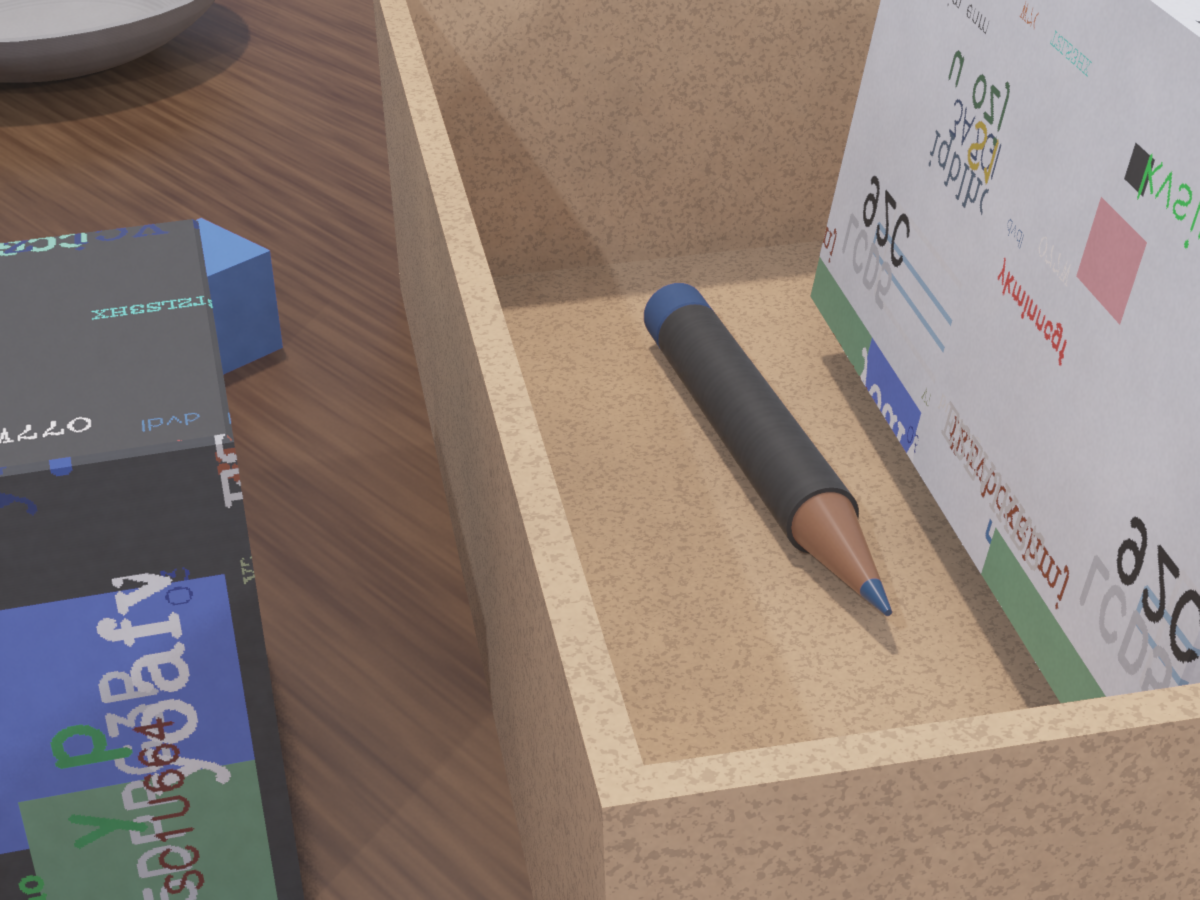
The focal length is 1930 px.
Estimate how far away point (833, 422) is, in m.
0.38
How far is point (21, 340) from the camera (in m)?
0.25
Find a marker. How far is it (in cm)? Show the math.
Position in the image: (764, 438)
Edges: (744, 472), (804, 431)
Size in pixels = √((804 - 744)² + (472 - 431)²) = 73 px
Physical size ≈ 1.3 cm
Distance = focal length × physical size / size in pixels = 1930 × 1.3 / 73 = 34.4 cm
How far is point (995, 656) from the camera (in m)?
0.31
